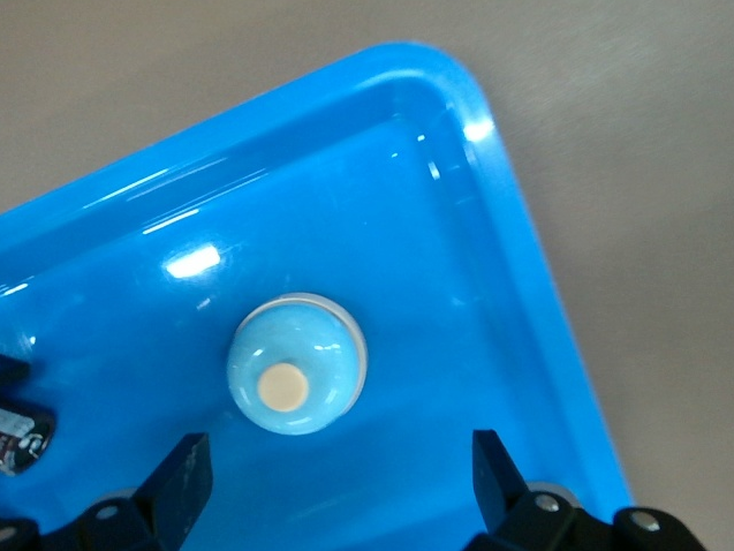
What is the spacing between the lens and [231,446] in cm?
23.1

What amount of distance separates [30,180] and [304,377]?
0.562ft

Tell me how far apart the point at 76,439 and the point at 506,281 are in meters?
0.23

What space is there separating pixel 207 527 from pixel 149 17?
258 millimetres

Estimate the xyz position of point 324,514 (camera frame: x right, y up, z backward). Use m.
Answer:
(-0.022, -0.126, -0.233)

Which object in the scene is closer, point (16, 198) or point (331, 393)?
point (331, 393)

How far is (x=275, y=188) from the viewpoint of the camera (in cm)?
21.2

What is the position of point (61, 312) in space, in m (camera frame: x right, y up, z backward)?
(-0.155, -0.019, -0.225)

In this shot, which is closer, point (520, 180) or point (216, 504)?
point (520, 180)

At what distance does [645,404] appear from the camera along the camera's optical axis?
0.718 feet

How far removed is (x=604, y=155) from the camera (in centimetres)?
20.5

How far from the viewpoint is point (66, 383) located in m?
0.23

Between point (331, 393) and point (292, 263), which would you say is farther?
point (292, 263)

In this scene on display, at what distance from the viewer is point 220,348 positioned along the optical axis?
224mm

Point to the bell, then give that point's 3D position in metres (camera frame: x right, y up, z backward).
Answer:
[295,363], at (-0.029, -0.036, -0.183)

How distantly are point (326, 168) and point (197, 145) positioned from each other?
5.8 centimetres

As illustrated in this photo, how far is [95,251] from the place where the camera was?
0.22 m

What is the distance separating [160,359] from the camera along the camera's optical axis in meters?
0.23
